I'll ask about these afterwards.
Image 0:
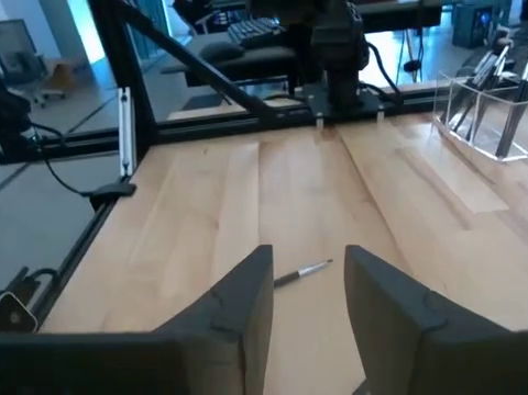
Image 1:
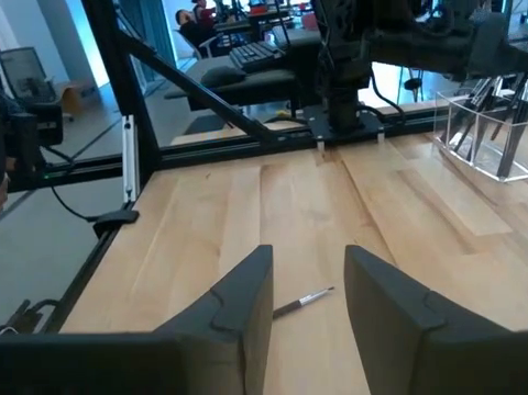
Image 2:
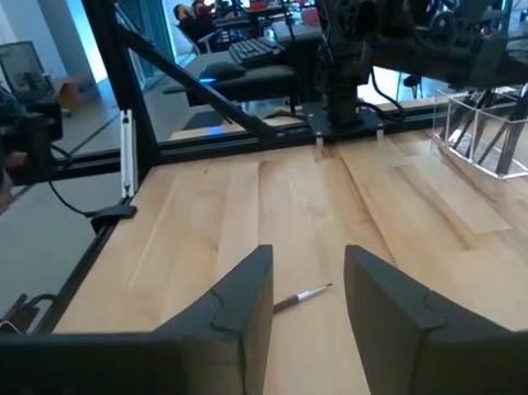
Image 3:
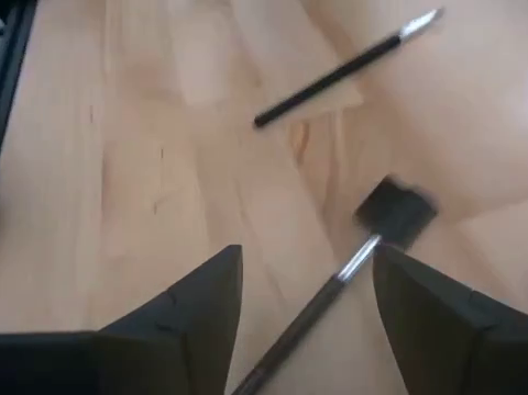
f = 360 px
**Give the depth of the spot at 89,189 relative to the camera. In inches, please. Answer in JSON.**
{"estimate_in": 6.9}

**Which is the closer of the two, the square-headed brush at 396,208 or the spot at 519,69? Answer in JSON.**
{"estimate": "square-headed brush at 396,208"}

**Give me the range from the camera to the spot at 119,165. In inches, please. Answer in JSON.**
{"estimate_in": 7.1}

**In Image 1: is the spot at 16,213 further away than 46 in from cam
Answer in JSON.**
{"estimate": true}

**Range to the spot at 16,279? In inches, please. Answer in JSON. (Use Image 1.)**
{"estimate_in": 72.3}

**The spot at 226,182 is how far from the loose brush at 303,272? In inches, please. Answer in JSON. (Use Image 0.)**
{"estimate_in": 8.4}

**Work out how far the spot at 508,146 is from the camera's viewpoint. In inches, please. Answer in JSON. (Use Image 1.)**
{"estimate_in": 17.7}

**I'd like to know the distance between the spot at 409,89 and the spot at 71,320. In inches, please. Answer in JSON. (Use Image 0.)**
{"estimate_in": 26.8}

